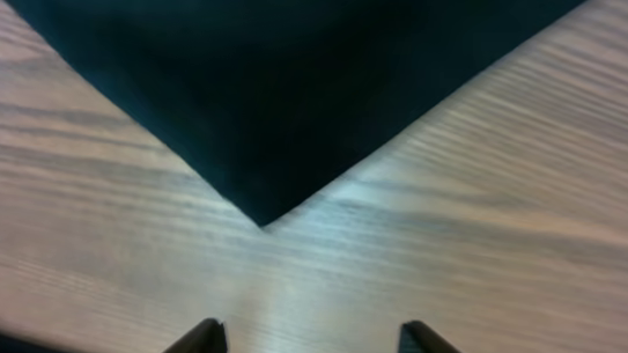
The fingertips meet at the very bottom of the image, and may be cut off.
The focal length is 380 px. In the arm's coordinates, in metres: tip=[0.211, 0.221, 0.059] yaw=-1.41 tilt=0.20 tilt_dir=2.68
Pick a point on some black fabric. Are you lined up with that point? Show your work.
Black fabric: at (274, 82)
Going straight down, the gripper lands at: (332, 190)
Error right in the picture ≈ -0.022 m
Error up in the picture ≈ 0.043 m
Picture right, in the arm's axes = (cos(yaw), sin(yaw)) = (cos(-1.41), sin(-1.41)) = (0.160, -0.987)
Picture up, in the arm's axes = (-sin(yaw), cos(yaw)) = (0.987, 0.160)
Move = error right × picture right + error up × picture up = -0.022 × (0.160, -0.987) + 0.043 × (0.987, 0.160) = (0.039, 0.029) m
Target = tip + move = (0.211, 0.221) + (0.039, 0.029) = (0.250, 0.250) m
Distance to move = √(0.039² + 0.029²) = 0.049 m
Lined up (within 0.02 m)? 0.049 ≥ 0.02, so no
